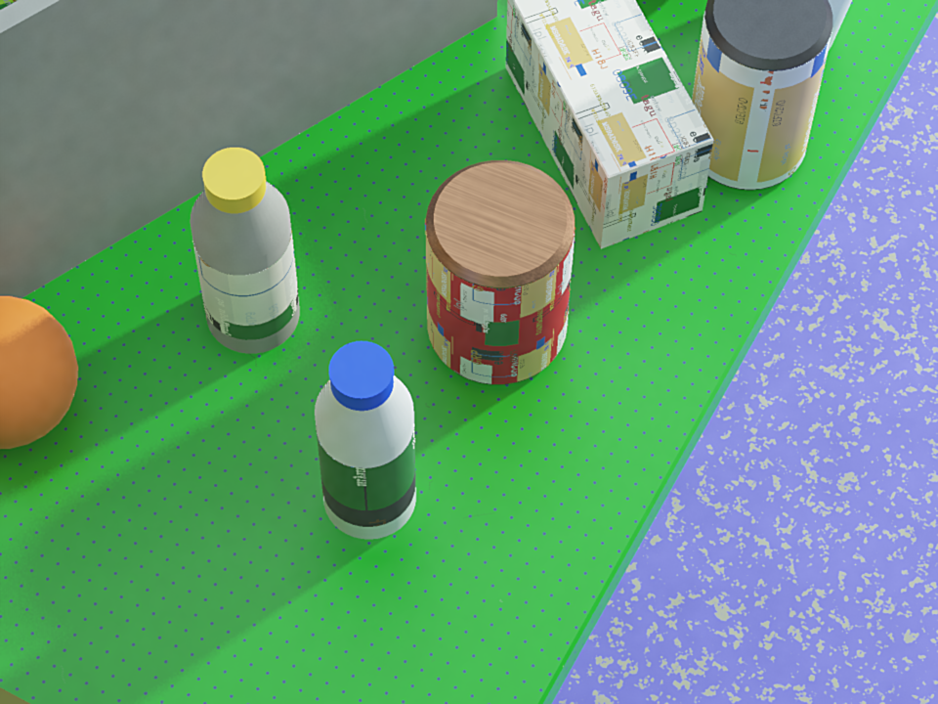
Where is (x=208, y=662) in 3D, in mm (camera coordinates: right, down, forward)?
(-129, 154, 1271)

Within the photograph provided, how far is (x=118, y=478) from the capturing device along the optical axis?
4.329 ft

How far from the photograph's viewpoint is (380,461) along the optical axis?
1228 millimetres

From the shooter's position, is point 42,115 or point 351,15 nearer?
point 42,115

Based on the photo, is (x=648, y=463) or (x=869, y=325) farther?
(x=869, y=325)

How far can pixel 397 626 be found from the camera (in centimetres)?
128.1

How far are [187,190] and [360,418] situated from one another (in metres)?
0.24

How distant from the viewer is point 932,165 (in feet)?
7.79

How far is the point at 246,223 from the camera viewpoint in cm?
125.8

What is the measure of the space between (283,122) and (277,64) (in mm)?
56

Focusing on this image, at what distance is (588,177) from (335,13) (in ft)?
0.52

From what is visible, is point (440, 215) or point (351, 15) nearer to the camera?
point (440, 215)

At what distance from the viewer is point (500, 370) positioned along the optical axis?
1.33 m

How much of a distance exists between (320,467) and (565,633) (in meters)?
0.15

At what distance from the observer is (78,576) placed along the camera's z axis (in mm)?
1293

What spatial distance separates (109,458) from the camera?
4.347 ft

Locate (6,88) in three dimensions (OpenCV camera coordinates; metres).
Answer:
(-0.220, -0.125, 1.220)
